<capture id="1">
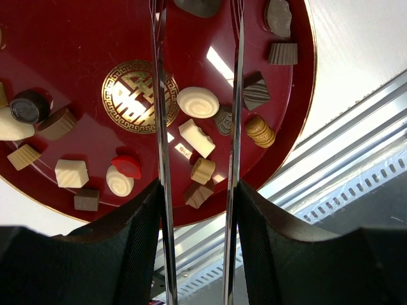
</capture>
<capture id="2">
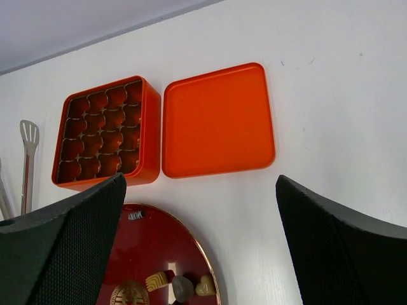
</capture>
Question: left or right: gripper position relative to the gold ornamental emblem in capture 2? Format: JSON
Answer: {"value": "right"}

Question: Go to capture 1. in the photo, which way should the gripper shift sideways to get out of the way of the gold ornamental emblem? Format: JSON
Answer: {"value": "right"}

